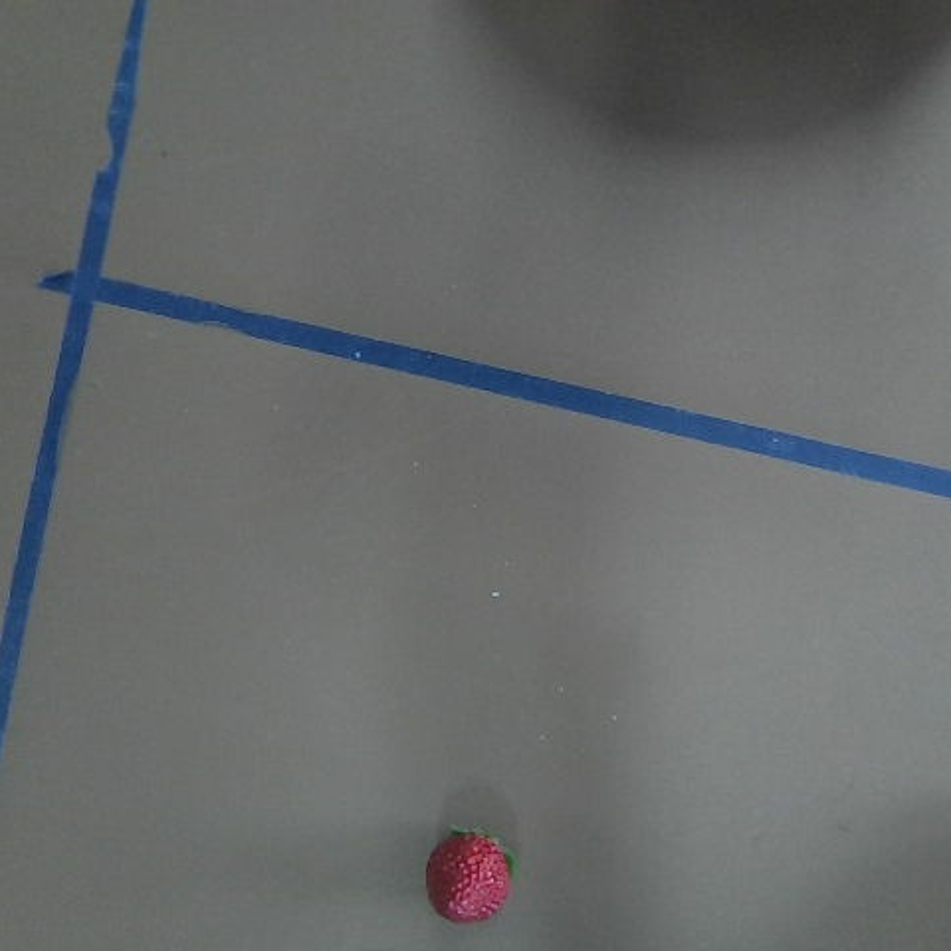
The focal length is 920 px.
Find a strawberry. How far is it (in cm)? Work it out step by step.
Position in the image: (470, 866)
Edge pixels: (426, 870), (510, 883)
Span in the image = √((510 − 426)² + (883 − 870)²) = 85 px
True span ≈ 3.2 cm
Depth = focal length × true span ÷ span in the image = 920 × 3.2 ÷ 85 = 34.6 cm
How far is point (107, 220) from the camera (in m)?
0.358
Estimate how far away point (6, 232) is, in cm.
36.0
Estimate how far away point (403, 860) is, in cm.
36.1
